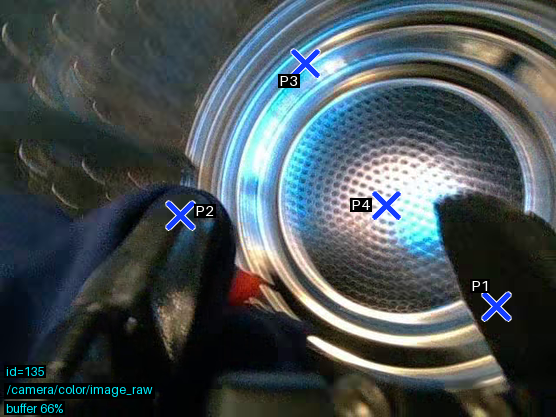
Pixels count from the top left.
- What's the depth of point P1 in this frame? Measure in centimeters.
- 8 centimeters
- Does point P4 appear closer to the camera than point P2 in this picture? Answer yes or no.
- no
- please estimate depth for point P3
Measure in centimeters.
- 52 centimeters
